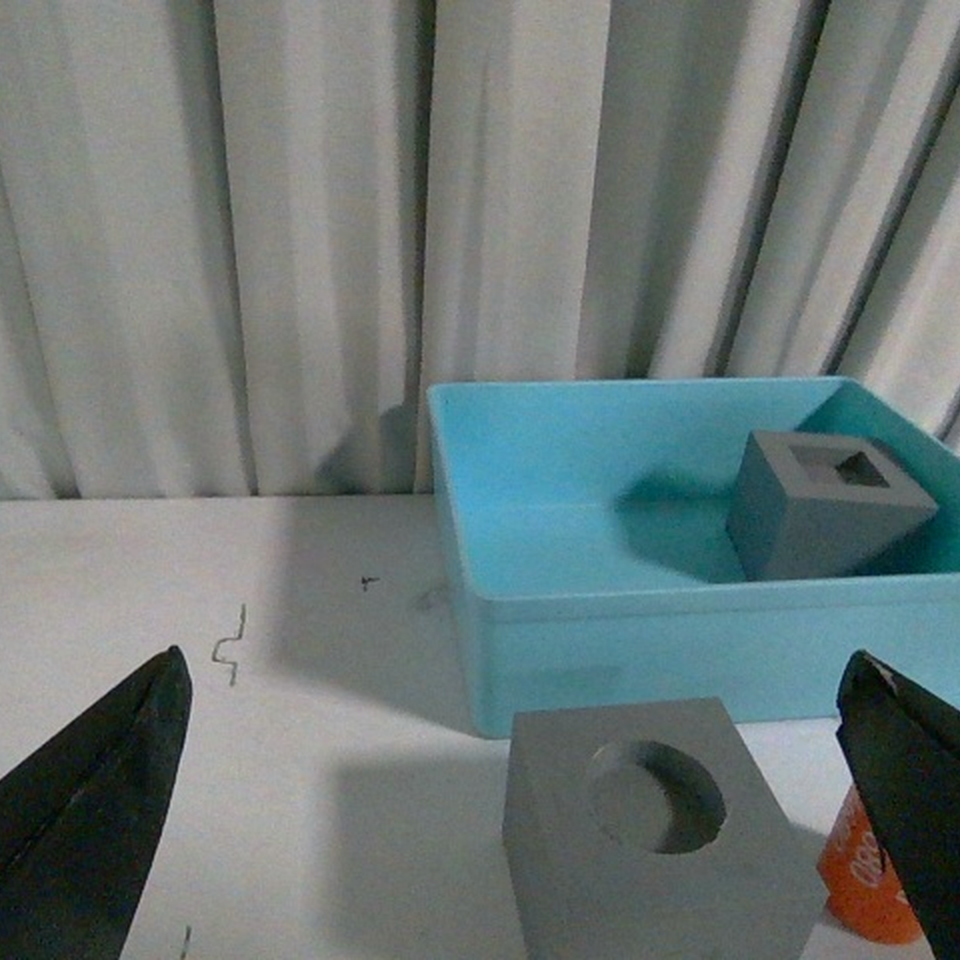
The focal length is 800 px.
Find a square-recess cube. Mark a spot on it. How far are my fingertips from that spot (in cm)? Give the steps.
Where the fingertips would meet: pixel (495, 660), depth ≈ 10.2 cm
Square-recess cube: pixel (823, 501), depth ≈ 46.8 cm
Ahead = object depth − fingertip depth = 46.8 − 10.2 = 36.6 cm
Right of the fingertips ≈ 22.5 cm
Down from the fingertips ≈ -1.6 cm
Distance = √(ahead² + right² + down²) = √(36.6² + 22.5² + (-1.6)²) = 43.0 cm
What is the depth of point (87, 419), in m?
0.58
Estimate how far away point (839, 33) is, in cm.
47.1
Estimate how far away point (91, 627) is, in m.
0.50
